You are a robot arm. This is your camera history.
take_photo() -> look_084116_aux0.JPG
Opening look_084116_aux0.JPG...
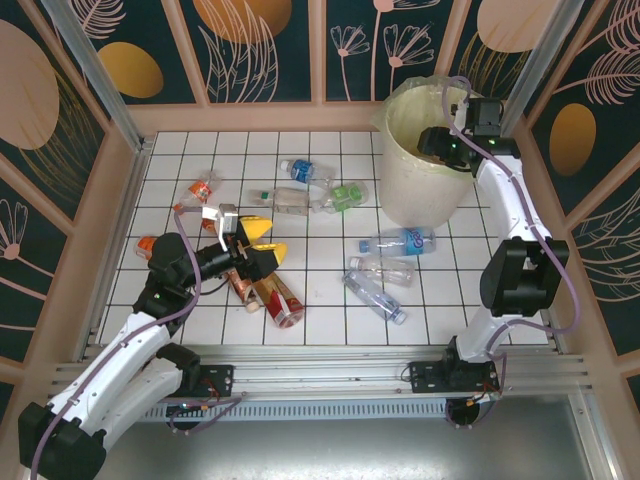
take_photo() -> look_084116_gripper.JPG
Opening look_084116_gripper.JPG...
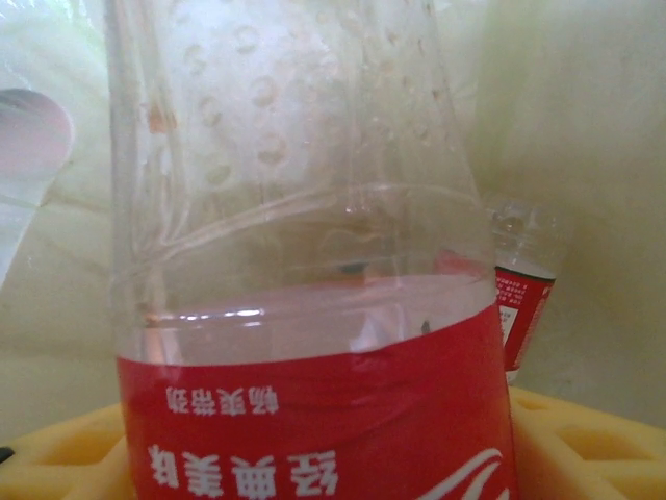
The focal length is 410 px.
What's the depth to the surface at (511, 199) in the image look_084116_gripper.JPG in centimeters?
21.5
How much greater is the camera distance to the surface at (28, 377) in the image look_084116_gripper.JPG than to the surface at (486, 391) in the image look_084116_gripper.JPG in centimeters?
7.1
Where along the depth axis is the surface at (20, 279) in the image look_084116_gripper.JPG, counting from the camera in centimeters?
13.3
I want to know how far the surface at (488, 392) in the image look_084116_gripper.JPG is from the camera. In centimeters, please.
6.2
